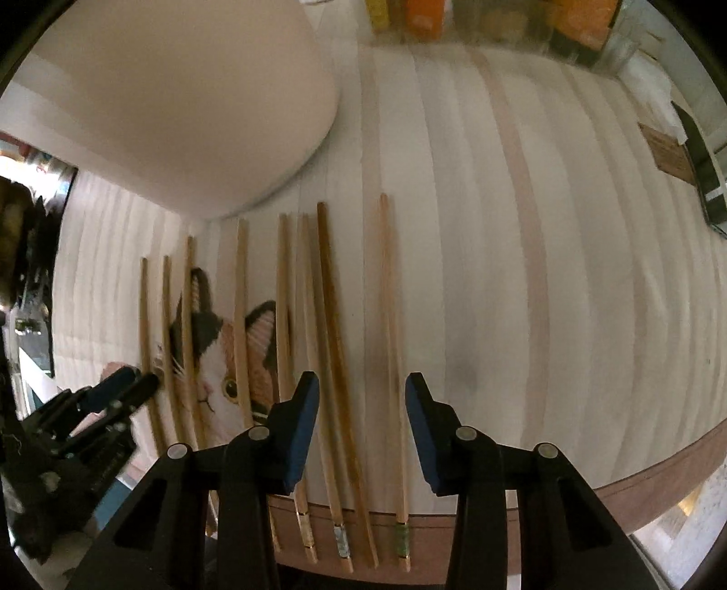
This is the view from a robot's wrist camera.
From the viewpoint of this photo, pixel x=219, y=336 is 19cm away.
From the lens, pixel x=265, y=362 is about 18cm away.
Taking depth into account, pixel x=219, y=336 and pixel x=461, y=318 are 17cm apart.
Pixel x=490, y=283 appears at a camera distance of 15cm.
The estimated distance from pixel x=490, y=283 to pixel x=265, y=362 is 16cm.
